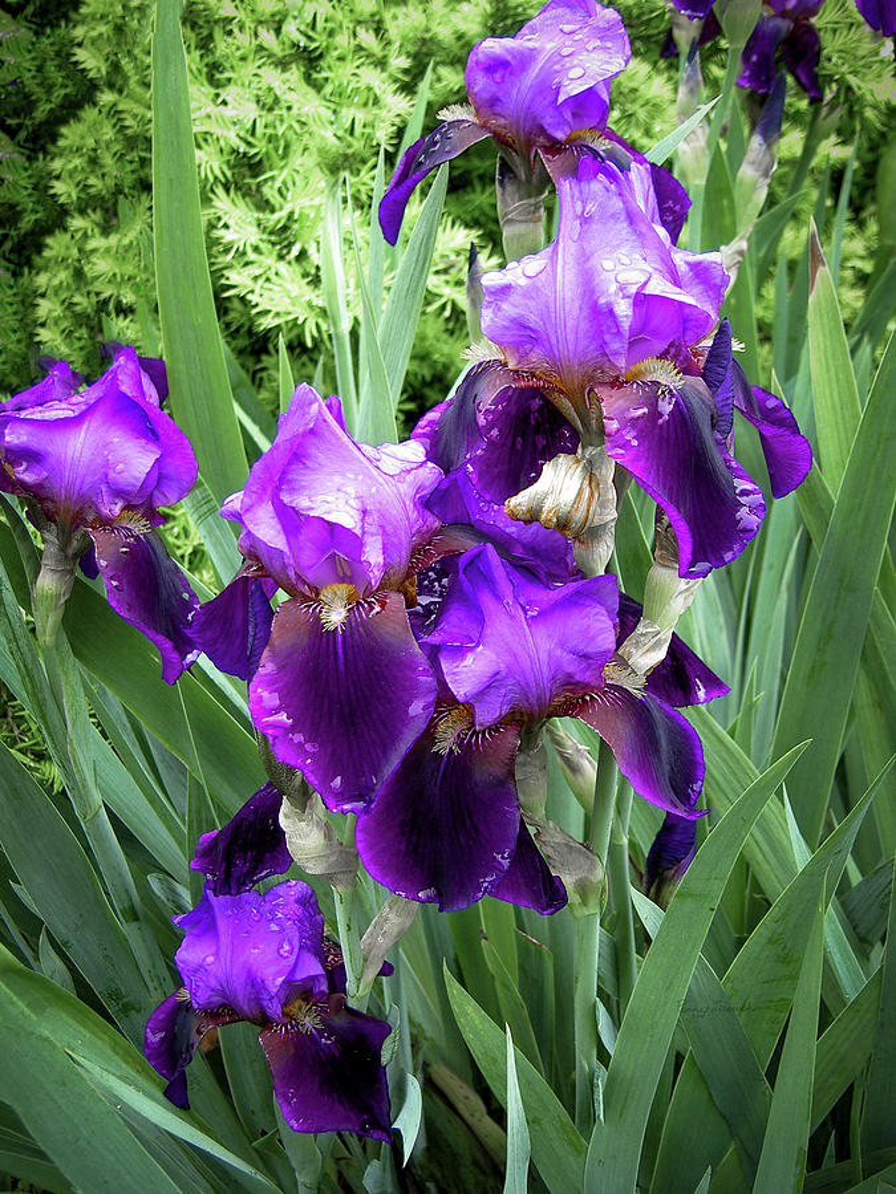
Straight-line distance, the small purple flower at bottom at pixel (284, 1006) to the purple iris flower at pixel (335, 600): 14.9 centimetres.
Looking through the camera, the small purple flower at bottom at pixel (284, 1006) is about 46.4 centimetres away.
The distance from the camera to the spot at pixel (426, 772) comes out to 38.0 centimetres.
